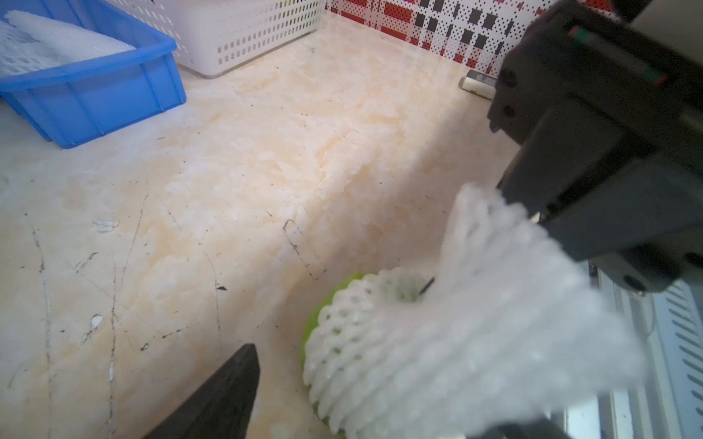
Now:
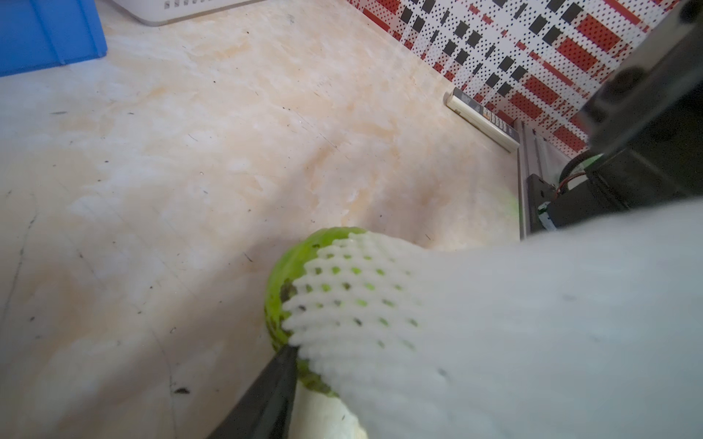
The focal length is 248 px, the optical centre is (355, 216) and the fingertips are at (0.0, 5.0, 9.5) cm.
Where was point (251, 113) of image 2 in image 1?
[277, 121]
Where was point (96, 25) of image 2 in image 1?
[178, 82]
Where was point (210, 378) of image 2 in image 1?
[240, 283]
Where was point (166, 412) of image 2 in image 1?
[212, 298]
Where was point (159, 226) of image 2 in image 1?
[213, 196]
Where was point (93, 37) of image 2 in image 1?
[178, 91]
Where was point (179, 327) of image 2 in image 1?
[223, 253]
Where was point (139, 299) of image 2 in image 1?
[199, 236]
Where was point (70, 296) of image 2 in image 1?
[164, 234]
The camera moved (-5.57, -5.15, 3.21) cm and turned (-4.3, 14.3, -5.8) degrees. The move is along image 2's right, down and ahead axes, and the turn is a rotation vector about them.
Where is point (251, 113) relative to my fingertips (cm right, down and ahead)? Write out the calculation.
Same point in image 1: (277, 121)
Lens distortion: small
Corrected for the turn = (277, 121) rotated by (4.3, -14.3, 5.8) degrees = (210, 74)
Disparity in x = 210 − 251 = -41 px
Pixels from centre = 210 − 355 = -145 px
Depth = (focal length × move right − pixels from centre × move ahead) ÷ disparity = (248 × (-5.57) − (-145) × 3.21) ÷ (-41) = (-1381.36 − (-465.45)) ÷ (-41) = -915.91 ÷ (-41) = 22.3 cm
Right of the camera ≈ -9.4 cm
Down from the camera ≈ -8.8 cm
From the fingertips = (right, down, depth) − fingertips = (-9.4, -8.8, 22.3) − (0.0, 5.0, 9.5) = (-9.4, -13.8, 12.8) cm
Between the fingers? no
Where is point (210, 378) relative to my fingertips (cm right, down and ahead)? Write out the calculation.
Same point in image 1: (240, 283)
Lens distortion: small
Corrected for the turn = (240, 283) rotated by (4.3, -14.3, 5.8) degrees = (149, 256)
Disparity in y = 256 − 378 = -122 px
Pixels from centre = 256 − 216 = 40 px
Depth = (focal length × move down − pixels from centre × move ahead) ÷ disparity = (248 × (-5.15) − 40 × 3.21) ÷ (-122) = (-1277.2 − 128.4) ÷ (-122) = -1405.6 ÷ (-122) = 11.5 cm
Right of the camera ≈ -6.7 cm
Down from the camera ≈ 7.0 cm
From the fingertips = (right, down, depth) − fingertips = (-6.7, 7.0, 11.5) − (0.0, 5.0, 9.5) = (-6.7, 2.0, 2.0) cm
Between the fingers? no
